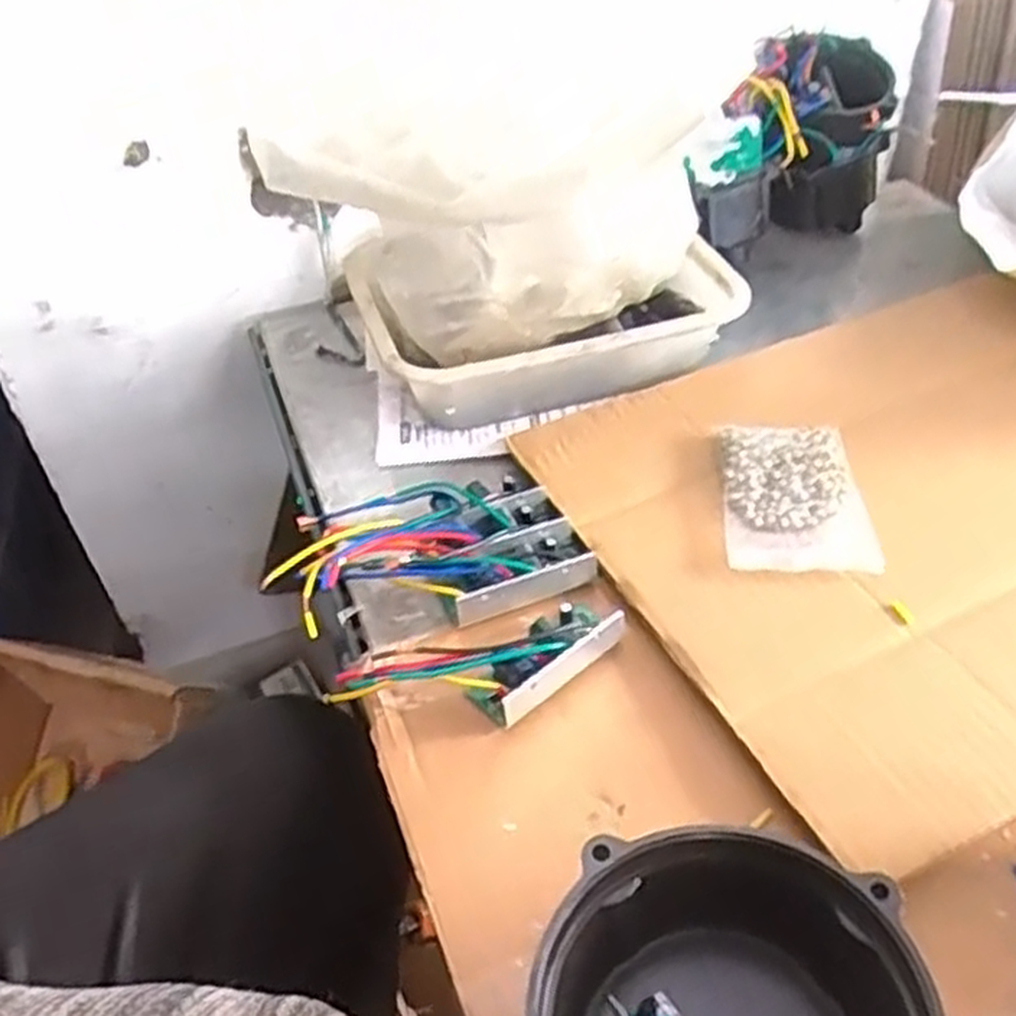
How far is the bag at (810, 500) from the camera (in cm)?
55.4
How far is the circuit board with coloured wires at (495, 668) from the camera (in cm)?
48.4
